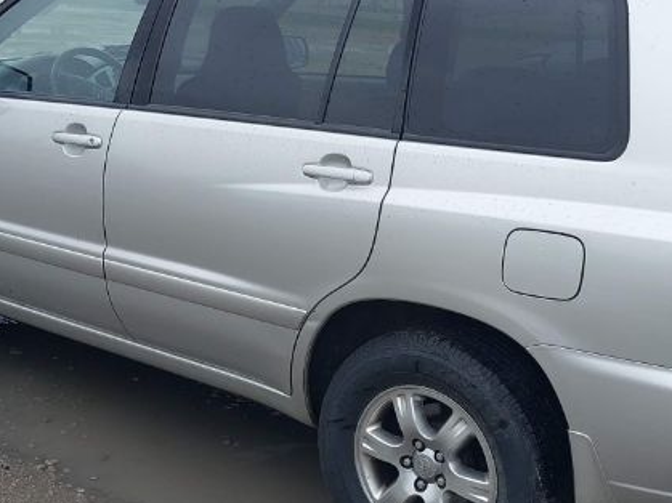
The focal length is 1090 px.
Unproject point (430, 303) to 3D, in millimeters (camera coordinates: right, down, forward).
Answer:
(262, 145, 3019)

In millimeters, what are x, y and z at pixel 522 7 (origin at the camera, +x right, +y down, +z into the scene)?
(521, -684, 3066)

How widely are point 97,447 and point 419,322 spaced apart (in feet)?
5.34

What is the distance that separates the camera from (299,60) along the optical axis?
11.4 ft

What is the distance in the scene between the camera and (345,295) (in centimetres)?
322

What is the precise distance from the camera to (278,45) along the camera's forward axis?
3568 millimetres

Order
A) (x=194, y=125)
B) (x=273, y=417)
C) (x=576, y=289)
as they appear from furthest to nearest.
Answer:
(x=273, y=417) > (x=194, y=125) > (x=576, y=289)

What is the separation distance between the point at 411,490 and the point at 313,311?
0.61m

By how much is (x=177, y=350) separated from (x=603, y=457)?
1.61 metres

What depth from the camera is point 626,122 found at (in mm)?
2789

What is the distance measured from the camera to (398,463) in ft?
10.7

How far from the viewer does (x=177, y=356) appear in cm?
384

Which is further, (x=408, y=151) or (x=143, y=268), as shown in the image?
(x=143, y=268)

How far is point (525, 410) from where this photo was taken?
9.69 feet

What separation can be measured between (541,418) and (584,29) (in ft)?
3.47

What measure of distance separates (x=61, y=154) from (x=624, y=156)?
6.89ft

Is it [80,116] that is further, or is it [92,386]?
[92,386]

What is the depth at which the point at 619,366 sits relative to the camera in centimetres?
274

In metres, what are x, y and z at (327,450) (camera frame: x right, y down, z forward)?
(-0.02, 0.63, 3.41)

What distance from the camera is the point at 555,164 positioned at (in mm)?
2858

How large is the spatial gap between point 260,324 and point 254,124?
0.64 metres

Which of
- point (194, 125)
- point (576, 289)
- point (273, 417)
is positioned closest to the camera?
point (576, 289)

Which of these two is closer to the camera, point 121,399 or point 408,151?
point 408,151
